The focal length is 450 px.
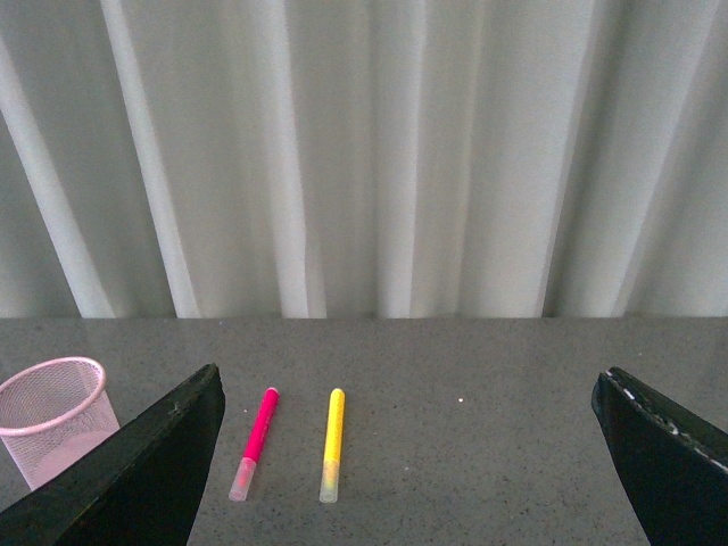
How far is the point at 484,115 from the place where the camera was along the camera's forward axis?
0.545 meters

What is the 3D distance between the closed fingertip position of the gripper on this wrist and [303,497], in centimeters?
34.8

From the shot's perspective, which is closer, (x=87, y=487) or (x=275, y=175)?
(x=87, y=487)

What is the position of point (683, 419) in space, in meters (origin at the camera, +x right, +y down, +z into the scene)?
(0.055, 0.024, 0.078)

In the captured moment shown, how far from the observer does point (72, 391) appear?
0.409 meters

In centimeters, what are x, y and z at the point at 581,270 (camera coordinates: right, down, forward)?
(30.9, -1.2, 64.2)

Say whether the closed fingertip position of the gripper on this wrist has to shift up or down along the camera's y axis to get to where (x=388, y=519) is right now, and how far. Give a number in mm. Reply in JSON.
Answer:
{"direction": "down", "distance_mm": 180}

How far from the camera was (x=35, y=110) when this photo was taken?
50.6cm

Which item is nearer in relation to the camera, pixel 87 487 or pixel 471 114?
pixel 87 487

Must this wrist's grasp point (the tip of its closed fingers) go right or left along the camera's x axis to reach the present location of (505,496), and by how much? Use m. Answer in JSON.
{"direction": "right", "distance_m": 0.116}

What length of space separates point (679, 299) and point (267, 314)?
0.612 metres

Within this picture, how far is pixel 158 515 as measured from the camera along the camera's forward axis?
76mm

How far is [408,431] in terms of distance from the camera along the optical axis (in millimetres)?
462

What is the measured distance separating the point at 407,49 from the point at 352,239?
25.5 centimetres

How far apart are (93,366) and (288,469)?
19.5cm

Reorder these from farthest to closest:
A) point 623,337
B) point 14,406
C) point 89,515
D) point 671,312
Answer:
point 671,312 > point 623,337 > point 14,406 > point 89,515

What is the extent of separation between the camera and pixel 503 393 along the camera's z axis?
0.510m

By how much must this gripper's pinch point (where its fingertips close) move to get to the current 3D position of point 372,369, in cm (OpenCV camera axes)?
(0.2, 8.8, 45.2)

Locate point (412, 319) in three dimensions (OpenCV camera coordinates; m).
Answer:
(0.069, 0.058, 0.652)

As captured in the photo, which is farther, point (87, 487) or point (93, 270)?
point (93, 270)

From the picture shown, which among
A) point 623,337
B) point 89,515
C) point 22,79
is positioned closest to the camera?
point 89,515

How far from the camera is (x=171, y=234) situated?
58.8cm

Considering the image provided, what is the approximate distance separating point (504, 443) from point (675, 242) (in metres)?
0.397

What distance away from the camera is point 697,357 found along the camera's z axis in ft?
1.852

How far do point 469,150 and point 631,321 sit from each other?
33.9 centimetres

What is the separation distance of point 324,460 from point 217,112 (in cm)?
42.2

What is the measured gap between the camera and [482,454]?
0.436 m
